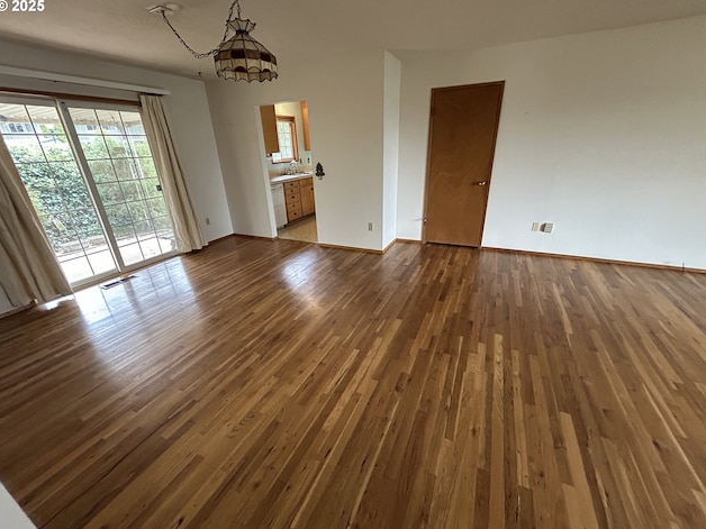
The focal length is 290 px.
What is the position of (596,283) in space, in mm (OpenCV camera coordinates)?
(2545, 202, 3017)

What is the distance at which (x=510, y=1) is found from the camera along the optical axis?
2.21 m

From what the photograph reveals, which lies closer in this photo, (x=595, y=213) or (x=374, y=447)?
(x=374, y=447)

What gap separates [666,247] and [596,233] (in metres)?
0.66

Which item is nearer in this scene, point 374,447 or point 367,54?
point 374,447

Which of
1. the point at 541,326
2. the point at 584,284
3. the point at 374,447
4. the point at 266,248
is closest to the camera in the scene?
the point at 374,447

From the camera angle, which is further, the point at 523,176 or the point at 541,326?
the point at 523,176

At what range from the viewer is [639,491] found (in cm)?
121

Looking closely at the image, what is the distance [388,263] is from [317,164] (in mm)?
1679

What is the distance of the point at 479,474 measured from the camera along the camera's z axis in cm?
129

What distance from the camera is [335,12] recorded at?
2302 millimetres

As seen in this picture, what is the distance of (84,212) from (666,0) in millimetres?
5780

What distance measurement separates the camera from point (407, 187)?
4.21 m

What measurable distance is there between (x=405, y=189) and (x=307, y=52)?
2.05m

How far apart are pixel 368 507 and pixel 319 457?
12.1 inches

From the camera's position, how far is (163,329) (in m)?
2.46

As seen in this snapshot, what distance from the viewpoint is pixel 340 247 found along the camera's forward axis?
4.33 metres

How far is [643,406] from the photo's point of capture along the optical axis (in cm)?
160

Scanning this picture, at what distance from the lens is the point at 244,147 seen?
14.6 ft

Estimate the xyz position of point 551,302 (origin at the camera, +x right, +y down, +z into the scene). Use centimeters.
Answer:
(185, 36, 269)

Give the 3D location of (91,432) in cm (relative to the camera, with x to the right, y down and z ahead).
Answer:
(-142, 92, 157)

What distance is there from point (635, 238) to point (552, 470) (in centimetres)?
336

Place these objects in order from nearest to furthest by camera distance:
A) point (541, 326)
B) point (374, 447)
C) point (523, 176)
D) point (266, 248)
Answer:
point (374, 447)
point (541, 326)
point (523, 176)
point (266, 248)
